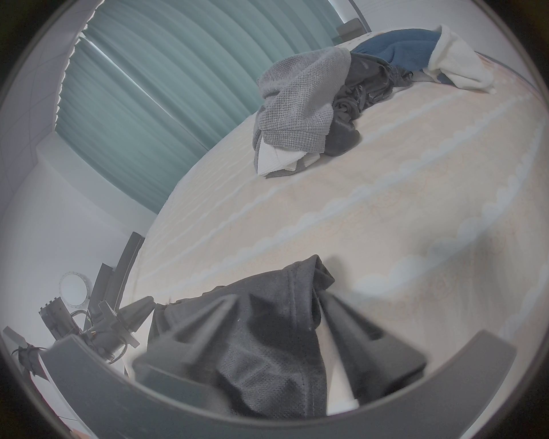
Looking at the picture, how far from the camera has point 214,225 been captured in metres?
0.265

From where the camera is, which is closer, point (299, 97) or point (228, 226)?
point (299, 97)

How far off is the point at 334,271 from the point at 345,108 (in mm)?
201

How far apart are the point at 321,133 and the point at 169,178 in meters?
2.087

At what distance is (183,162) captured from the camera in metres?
1.487

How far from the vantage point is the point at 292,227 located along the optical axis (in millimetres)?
153

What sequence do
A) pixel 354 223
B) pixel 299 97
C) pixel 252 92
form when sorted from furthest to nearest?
pixel 252 92, pixel 299 97, pixel 354 223

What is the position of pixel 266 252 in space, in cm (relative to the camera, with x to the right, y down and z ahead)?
(-0.8, 3.5, 15.6)

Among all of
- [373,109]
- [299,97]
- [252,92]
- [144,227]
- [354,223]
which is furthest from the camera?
[144,227]

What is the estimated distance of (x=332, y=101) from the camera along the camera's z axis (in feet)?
0.511

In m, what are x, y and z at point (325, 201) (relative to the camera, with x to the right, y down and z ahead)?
(0.052, -0.018, 0.145)

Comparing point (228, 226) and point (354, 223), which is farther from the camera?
point (228, 226)

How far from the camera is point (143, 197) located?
182.5 cm

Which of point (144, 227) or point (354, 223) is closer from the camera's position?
point (354, 223)

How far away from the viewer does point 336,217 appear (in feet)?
0.421

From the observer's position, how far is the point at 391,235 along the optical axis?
0.091 meters

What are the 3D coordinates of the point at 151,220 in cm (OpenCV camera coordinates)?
(-202.1, 1.7, 201.0)

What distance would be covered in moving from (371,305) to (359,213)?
7.3cm

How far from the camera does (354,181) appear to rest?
0.445 ft

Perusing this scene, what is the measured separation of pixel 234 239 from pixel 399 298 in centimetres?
19.1

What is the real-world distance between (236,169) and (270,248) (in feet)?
0.885

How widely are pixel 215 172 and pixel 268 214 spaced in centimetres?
39.1

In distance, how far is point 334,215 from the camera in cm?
13.0
